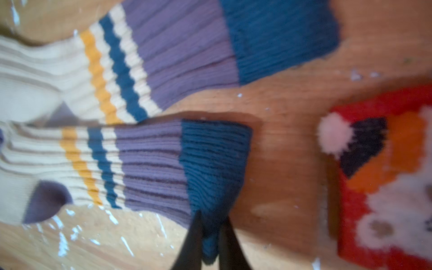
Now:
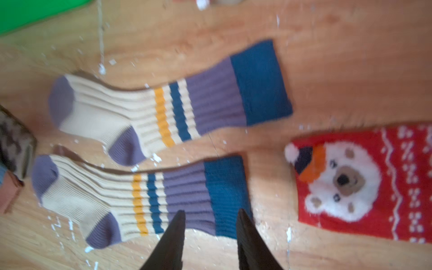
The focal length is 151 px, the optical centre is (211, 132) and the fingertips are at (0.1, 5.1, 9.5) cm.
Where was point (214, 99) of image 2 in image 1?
[176, 36]
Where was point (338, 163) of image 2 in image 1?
out of view
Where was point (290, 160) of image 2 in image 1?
[331, 150]
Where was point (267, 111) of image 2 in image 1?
[280, 46]
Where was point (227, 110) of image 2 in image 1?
[200, 55]
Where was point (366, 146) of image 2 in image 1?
out of view
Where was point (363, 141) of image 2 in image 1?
out of view
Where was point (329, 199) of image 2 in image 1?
[413, 225]
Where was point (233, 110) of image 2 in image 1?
[211, 56]
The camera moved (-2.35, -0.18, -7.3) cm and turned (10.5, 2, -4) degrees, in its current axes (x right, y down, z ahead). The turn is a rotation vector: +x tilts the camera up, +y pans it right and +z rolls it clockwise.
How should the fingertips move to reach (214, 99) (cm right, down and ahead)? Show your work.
In image 1: (176, 36)
Lens distortion: small
Corrected for the turn = (176, 36) rotated by (-10.5, -2, 4) degrees = (179, 68)
Shift in x = 179 − 214 = -35 px
Pixels from centre = 179 − 211 = -32 px
Depth = (focal length × move right − pixels from centre × move ahead) / shift = (151 × (-2.35) − (-32) × (-7.3)) / (-35) = (-354.85 − 233.6) / (-35) = -588.45 / (-35) = 16.8 cm
Right of the camera ≈ 0.4 cm
Down from the camera ≈ -3.4 cm
From the fingertips = (right, down, depth) − fingertips = (0.4, -3.4, 16.8) − (0.1, 5.1, 9.5) = (0.3, -8.5, 7.3) cm
Would the fingertips close on that exact spot? no
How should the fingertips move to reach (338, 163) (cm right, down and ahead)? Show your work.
In image 1: out of view, so can't triangulate
Estimated depth ≈ 12.4 cm
Right of the camera = (x − centre x) × depth / focal length = (338 − 211) × 12.4 / 151 = 10.4 cm
Down from the camera = (y − centre y) × depth / focal length = (163 − 132) × 12.4 / 151 = 2.5 cm
From the fingertips = (right, down, depth) − fingertips = (10.4, 2.5, 12.4) − (0.1, 5.1, 9.5) = (10.3, -2.6, 2.9) cm
Would the fingertips close on that exact spot? no
